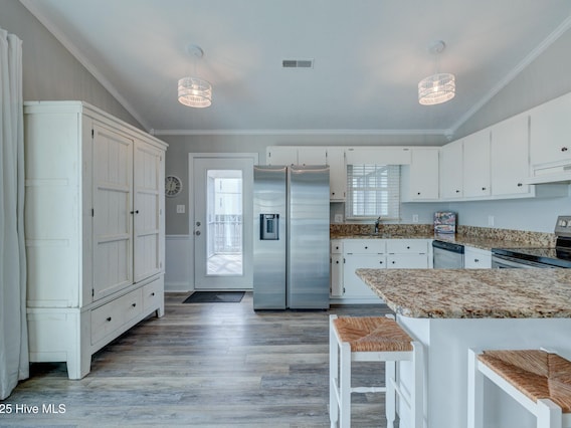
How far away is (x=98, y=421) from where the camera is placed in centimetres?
168

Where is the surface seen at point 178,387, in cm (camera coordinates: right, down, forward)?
(-75, 122, 196)

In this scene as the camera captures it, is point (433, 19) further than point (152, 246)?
No

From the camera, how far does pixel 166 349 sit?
8.19ft

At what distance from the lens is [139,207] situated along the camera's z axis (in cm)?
280

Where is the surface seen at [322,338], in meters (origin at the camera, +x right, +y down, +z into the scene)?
(0.36, 1.21, 2.65)

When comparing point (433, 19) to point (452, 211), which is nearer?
point (433, 19)

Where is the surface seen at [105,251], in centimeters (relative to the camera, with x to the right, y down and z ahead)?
(-148, 31, 233)

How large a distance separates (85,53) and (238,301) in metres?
3.23

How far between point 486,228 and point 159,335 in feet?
12.9

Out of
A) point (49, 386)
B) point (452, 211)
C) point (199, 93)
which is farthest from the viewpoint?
point (452, 211)

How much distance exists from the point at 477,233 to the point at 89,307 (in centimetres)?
422

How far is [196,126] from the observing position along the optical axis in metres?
4.06

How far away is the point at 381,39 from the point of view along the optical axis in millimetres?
2512

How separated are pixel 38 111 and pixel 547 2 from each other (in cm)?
407

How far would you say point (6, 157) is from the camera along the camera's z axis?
1.91 metres

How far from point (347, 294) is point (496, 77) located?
3060 mm

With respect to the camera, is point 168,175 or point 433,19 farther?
point 168,175

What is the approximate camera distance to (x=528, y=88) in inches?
107

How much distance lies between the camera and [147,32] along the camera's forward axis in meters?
2.54

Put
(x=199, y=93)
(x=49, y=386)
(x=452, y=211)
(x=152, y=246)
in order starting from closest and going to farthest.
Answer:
1. (x=49, y=386)
2. (x=199, y=93)
3. (x=152, y=246)
4. (x=452, y=211)

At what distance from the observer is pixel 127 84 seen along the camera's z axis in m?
3.26

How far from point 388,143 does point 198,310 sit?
351 cm
